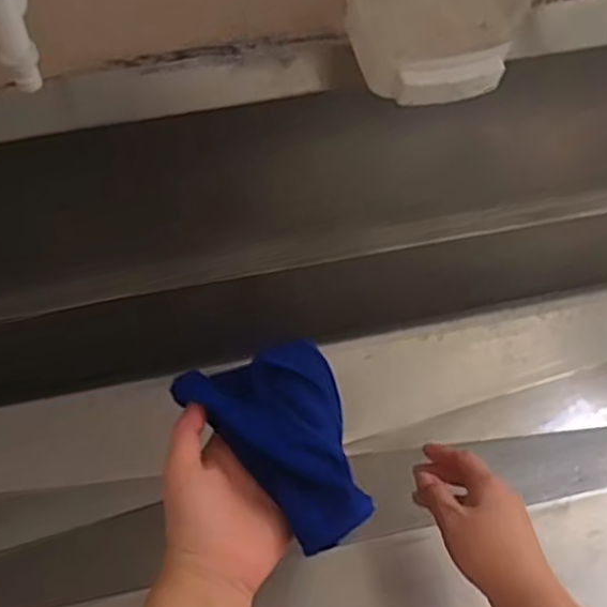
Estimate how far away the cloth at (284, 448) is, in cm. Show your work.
Endpoints: (189, 371), (338, 545)
Physical size ≈ 15.7 cm
Apparent size = √((338 - 189)² + (545 - 371)²) = 229 px
Focal length ≈ 690 px
Depth = focal length · physical size / apparent size = 690 · 15.7 / 229 = 47.3 cm
